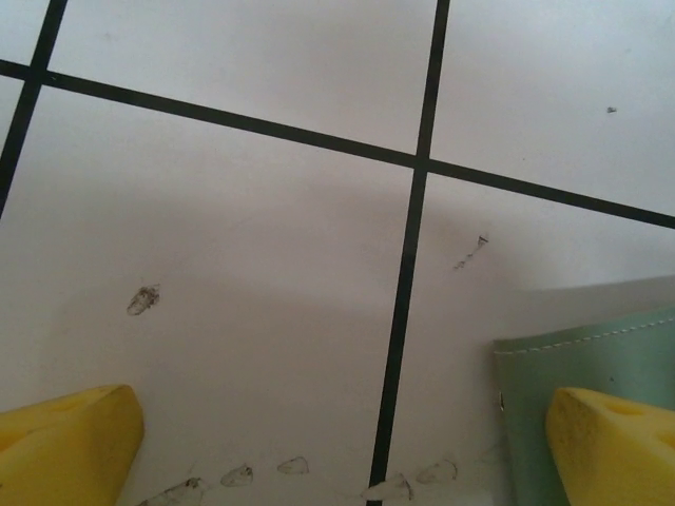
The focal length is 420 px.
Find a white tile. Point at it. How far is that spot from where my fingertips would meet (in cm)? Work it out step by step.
Where the fingertips would meet: at (341, 407), depth: about 9.4 cm
White tile: at (335, 67), depth: about 11.4 cm
Ahead = object depth - fingertip depth = 11.4 - 9.4 = 2.0 cm
Right of the fingertips: about -0.1 cm
Down from the fingertips: about -8.6 cm
Straight-line distance = sqrt(ahead^2 + right^2 + down^2) = sqrt(2.0^2 + (-0.1)^2 + (-8.6)^2) = 8.8 cm
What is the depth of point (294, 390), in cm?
10.1
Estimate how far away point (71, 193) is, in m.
0.098
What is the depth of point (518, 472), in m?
0.100
